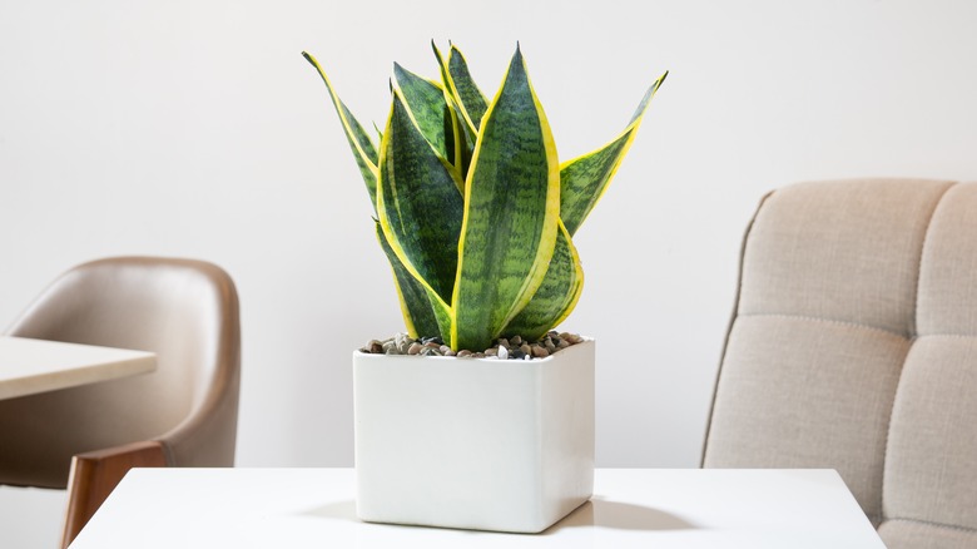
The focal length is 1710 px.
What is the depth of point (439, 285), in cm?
122.9
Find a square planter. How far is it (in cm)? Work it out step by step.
Location: (474, 440)
Opposite edges: (356, 443), (591, 435)
Size in the image = sqrt((591 - 356)^2 + (443 - 435)^2) = 235 px
True size ≈ 16.4 cm
Distance = focal length * true size / size in the image = 1710 * 16.4 / 235 = 119.3 cm
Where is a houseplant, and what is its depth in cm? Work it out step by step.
Location: (476, 296)
Opposite edges: (461, 55), (476, 525)
Size in the image = sqrt((476 - 461)^2 + (525 - 55)^2) = 470 px
True size ≈ 32.8 cm
Distance = focal length * true size / size in the image = 1710 * 32.8 / 470 = 119.3 cm
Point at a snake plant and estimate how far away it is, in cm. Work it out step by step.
Location: (477, 203)
Opposite edges: (432, 43), (525, 339)
Size in the image = sqrt((525 - 432)^2 + (339 - 43)^2) = 310 px
True size ≈ 21.7 cm
Distance = focal length * true size / size in the image = 1710 * 21.7 / 310 = 119.7 cm
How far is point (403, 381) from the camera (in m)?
1.20
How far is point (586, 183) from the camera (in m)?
1.23
